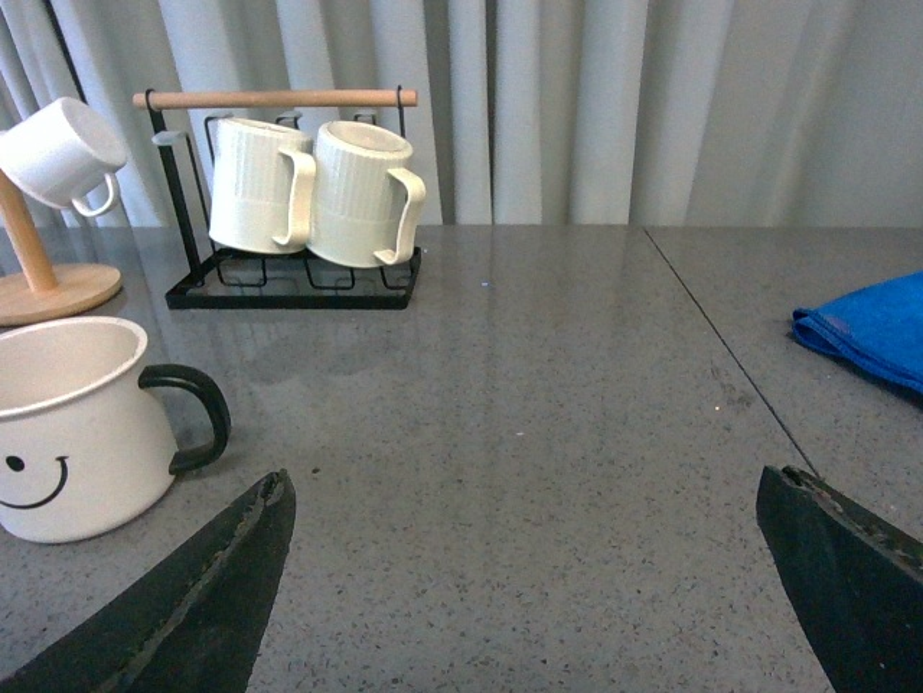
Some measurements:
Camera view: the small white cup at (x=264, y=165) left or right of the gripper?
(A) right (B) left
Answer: B
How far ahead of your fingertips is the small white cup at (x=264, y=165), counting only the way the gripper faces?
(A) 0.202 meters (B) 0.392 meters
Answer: B
